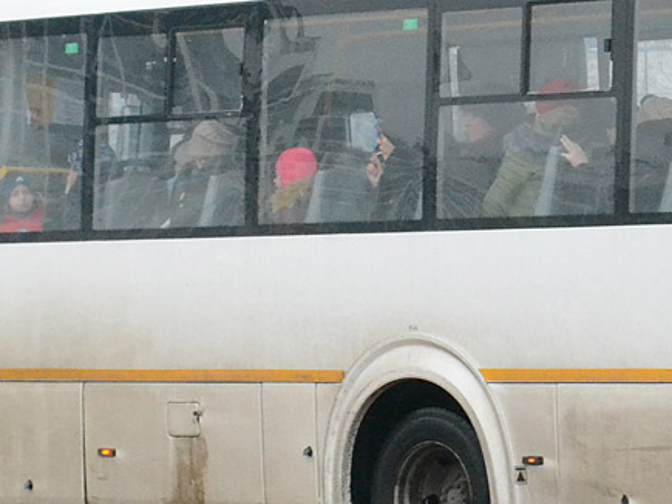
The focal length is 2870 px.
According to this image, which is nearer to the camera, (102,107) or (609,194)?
(609,194)

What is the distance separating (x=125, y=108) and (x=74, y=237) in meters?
0.71

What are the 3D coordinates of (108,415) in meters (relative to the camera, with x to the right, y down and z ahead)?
(-1.10, 0.79, 13.99)

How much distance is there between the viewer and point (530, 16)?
12327mm

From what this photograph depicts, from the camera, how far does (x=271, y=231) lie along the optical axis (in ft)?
43.5

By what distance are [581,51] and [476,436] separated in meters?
1.72

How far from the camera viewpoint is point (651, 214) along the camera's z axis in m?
11.7

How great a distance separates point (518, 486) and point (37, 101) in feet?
12.4

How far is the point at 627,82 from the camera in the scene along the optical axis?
1189 centimetres

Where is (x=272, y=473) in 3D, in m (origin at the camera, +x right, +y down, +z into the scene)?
(-0.29, 1.01, 13.23)

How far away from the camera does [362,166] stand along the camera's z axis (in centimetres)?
1294

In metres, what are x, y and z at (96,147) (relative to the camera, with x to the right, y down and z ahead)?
(-1.17, -0.51, 14.13)

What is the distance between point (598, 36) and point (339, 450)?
89.3 inches

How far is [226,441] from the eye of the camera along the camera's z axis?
1343 cm

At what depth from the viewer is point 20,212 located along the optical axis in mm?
14584

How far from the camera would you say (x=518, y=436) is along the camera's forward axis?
1214 cm

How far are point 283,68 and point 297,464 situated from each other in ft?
5.98

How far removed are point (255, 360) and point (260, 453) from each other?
43 cm

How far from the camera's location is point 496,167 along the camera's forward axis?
12.4 metres
